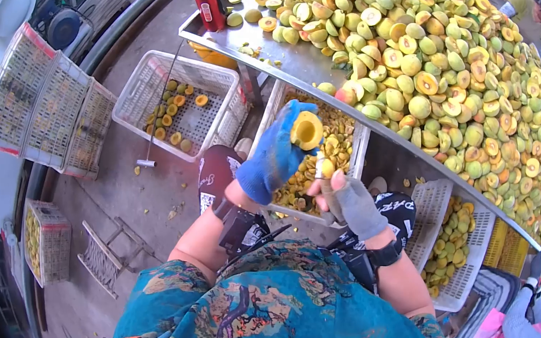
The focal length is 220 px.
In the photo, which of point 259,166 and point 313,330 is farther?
point 259,166

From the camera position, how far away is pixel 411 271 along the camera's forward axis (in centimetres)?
29.3

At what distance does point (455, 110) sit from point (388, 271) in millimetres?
450

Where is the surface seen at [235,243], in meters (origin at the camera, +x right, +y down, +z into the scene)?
(-0.052, 0.107, 0.307)

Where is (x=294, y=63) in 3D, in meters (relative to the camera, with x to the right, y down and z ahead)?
(0.067, -0.310, 0.600)

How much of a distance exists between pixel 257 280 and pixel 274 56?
594mm

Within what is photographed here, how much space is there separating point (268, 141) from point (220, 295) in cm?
20.9

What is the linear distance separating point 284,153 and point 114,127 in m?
1.138

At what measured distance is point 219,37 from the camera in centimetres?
63.9

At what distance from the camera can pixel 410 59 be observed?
43.5 cm

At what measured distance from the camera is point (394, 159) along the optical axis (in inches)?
35.32

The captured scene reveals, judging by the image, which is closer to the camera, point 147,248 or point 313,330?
point 313,330

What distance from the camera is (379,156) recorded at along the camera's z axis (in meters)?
0.919

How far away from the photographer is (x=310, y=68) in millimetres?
593

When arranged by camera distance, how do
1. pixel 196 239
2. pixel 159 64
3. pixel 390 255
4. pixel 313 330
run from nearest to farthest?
pixel 313 330, pixel 390 255, pixel 196 239, pixel 159 64

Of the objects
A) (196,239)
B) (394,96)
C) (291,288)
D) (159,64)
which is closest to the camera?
(291,288)

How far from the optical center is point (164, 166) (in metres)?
0.975

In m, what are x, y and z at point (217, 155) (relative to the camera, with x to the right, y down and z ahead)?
(-0.125, -0.031, 0.513)

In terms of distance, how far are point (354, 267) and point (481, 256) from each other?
78.1 centimetres

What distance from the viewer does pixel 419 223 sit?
73.0 cm

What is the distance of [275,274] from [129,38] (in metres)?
1.565

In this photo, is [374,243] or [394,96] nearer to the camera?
[374,243]

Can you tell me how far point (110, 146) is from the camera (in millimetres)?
990
